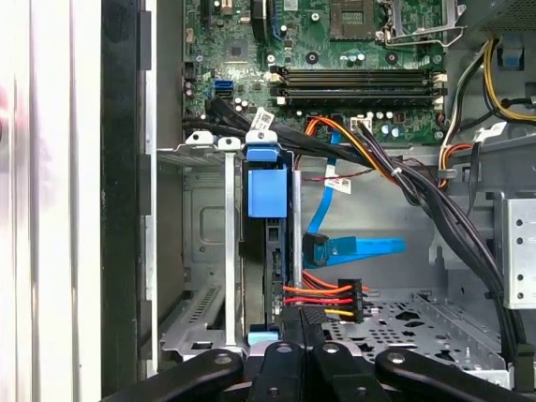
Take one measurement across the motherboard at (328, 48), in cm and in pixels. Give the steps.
True size ≈ 24.2 cm
Opposite edges: (186, 48), (443, 48)
Apparent size = 443 - 186 = 257 px
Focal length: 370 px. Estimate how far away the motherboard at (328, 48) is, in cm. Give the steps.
Distance = focal length * true size / apparent size = 370 * 24.2 / 257 = 34.8 cm
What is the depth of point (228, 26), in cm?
34.9
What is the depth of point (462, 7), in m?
0.323
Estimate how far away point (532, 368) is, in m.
0.214
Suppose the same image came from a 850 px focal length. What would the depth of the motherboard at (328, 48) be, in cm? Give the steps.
Distance = focal length * true size / apparent size = 850 * 24.2 / 257 = 80.0 cm
